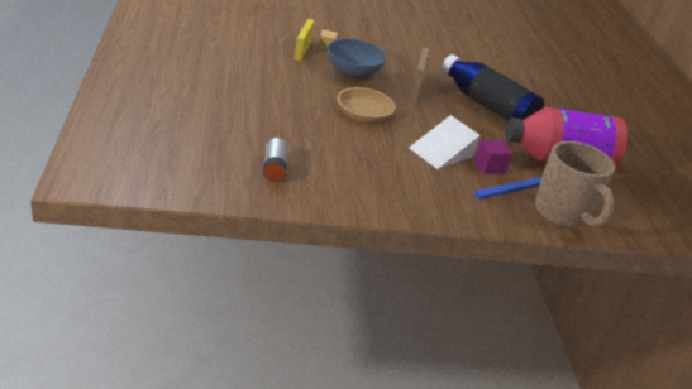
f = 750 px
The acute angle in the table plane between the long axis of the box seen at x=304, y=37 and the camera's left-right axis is 80°.
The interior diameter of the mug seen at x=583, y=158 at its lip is 6.4 centimetres.
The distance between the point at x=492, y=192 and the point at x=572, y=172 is 9.9 centimetres.
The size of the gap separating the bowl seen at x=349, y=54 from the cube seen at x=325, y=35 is 2.3 centimetres.
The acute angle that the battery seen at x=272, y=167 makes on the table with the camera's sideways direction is 89°.
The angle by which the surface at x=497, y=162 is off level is 90°.
